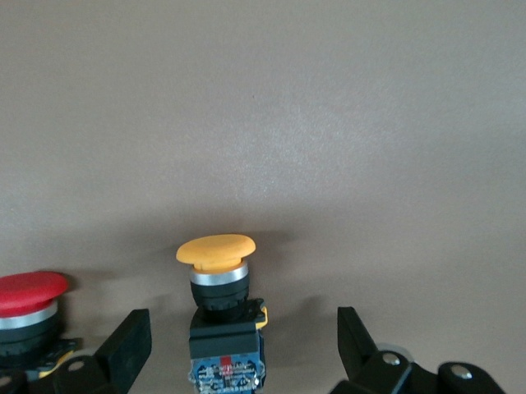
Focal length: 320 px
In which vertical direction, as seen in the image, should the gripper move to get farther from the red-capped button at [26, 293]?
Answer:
down
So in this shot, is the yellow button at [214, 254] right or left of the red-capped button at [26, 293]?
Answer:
right
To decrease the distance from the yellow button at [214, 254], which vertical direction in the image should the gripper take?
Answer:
up
